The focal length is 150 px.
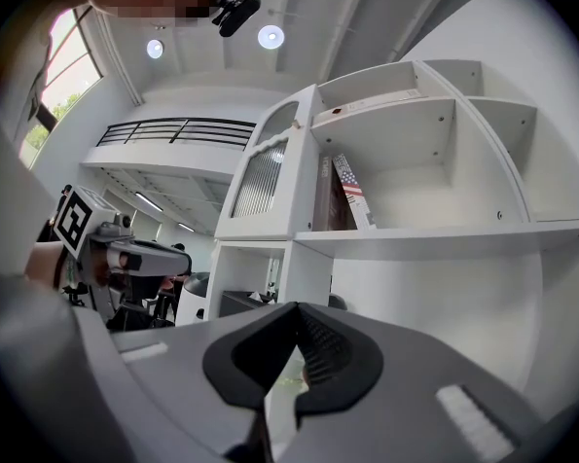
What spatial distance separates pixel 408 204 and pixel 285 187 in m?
0.37

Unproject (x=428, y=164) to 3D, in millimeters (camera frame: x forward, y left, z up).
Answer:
(341, -451, 222)

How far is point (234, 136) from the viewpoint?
91.87 inches

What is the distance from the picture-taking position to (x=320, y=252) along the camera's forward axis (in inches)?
13.60

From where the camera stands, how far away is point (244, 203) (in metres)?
0.41

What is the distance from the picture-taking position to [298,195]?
11.80 inches

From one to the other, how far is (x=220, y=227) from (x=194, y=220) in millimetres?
5422

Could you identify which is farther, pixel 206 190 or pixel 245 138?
pixel 206 190

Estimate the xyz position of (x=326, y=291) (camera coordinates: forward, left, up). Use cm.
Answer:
(38.4, -10.2, -16.7)

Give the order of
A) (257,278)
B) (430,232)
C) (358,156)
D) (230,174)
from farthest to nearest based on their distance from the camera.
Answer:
(230,174) > (257,278) > (358,156) > (430,232)

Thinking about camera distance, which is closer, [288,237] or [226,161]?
[288,237]

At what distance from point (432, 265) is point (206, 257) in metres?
6.89

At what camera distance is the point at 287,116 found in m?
0.47

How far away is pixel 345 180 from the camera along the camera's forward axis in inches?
13.00

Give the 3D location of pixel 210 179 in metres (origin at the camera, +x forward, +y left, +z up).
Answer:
(2.524, 1.485, 0.976)

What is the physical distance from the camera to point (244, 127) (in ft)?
7.82

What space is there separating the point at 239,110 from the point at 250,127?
23.92 inches

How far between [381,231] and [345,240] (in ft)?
0.19

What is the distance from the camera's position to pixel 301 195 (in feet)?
1.01

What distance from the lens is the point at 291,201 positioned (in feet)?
0.95

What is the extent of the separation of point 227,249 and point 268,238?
21.6cm

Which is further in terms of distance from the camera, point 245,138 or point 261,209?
point 245,138

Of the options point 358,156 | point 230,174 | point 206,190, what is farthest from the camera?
point 206,190
